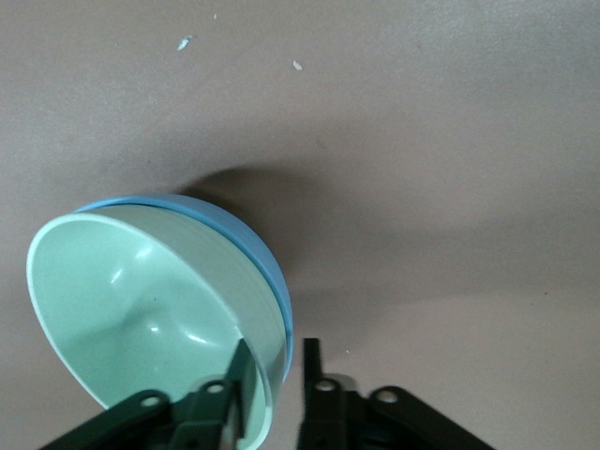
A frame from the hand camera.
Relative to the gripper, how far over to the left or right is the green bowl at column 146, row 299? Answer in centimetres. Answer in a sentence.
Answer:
In the left-right direction, the green bowl at column 146, row 299 is displaced from the claw by 7.9 centimetres left.
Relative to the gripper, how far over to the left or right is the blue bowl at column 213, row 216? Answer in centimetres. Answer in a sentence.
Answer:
In the left-right direction, the blue bowl at column 213, row 216 is displaced from the claw by 2.8 centimetres left.
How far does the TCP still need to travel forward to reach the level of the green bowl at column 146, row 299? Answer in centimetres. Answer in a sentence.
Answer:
The fingertips would come level with the green bowl at column 146, row 299 after a forward move of 4.7 centimetres.
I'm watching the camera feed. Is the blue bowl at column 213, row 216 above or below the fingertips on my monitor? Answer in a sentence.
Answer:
The blue bowl at column 213, row 216 appears above the fingertips in the frame.
